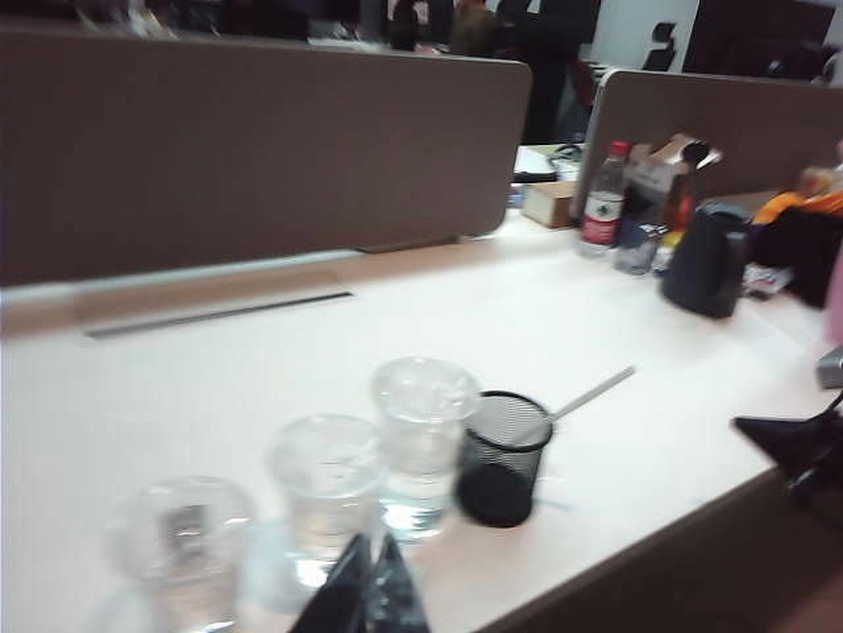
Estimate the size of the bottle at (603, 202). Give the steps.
Actual size ≈ 23.1 cm
Endpoints: (593, 256), (616, 140)
Size in the image = √((616 - 593)² + (256 - 140)²) = 118 px
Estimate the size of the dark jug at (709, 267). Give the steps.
Actual size ≈ 19.4 cm
Endpoints: (691, 311), (735, 206)
Size in the image = √((735 - 691)² + (311 - 206)²) = 114 px
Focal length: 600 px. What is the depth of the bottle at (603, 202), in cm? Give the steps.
Distance = focal length · actual size / size in the image = 600 · 23.1 / 118 = 117.5 cm
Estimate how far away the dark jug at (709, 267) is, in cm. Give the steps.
Distance = focal length · actual size / size in the image = 600 · 19.4 / 114 = 102.1 cm
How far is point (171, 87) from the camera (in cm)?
80.1
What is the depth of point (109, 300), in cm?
86.3
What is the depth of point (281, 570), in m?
0.510
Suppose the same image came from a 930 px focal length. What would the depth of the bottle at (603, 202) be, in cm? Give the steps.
Distance = focal length · actual size / size in the image = 930 · 23.1 / 118 = 182.1 cm
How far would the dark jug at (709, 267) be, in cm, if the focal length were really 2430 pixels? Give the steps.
Distance = focal length · actual size / size in the image = 2430 · 19.4 / 114 = 413.5 cm
